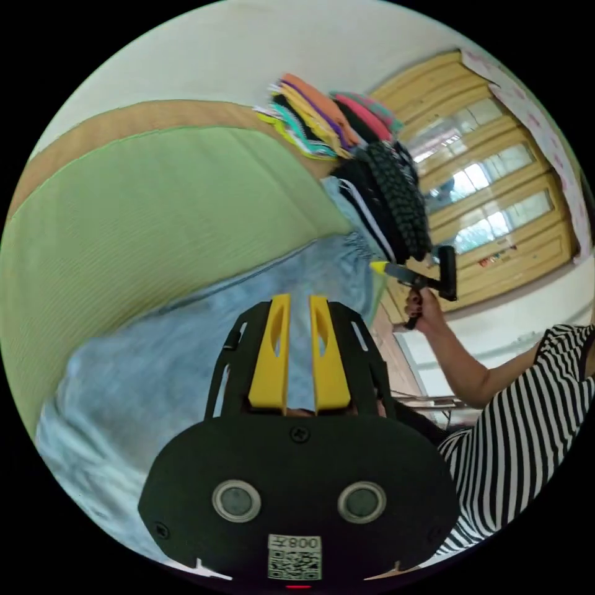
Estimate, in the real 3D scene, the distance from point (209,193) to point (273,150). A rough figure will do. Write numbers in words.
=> thirty-three centimetres
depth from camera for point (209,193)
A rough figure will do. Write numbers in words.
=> twenty-seven centimetres
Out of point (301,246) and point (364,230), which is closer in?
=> point (301,246)
